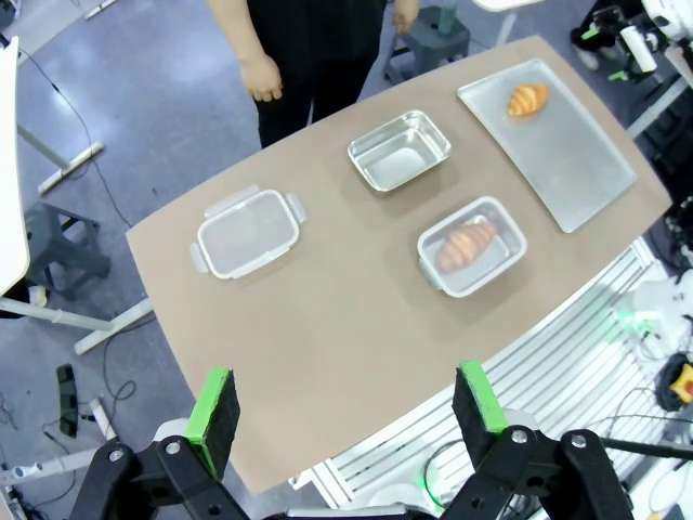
Q: In this picture, how far from the camera is the table at pixel <326, 337>? Tell me briefly.
A: Seen from the camera, the table at pixel <326, 337> lies at a depth of 27.6 in.
Q: In this picture, how far from the camera is point <672, 381>? Tell me briefly.
A: Seen from the camera, point <672, 381> lies at a depth of 30.0 in.
Q: In this picture, how far from the camera is point <457, 342>? Tell me briefly.
A: Seen from the camera, point <457, 342> lies at a depth of 27.4 in.
Q: In this picture, how far from the camera is point <628, 335>? Tell me briefly.
A: Seen from the camera, point <628, 335> lies at a depth of 32.1 in.
Q: In this picture, how far from the camera is point <276, 492>? Tell me briefly.
A: Seen from the camera, point <276, 492> lies at a depth of 55.3 in.
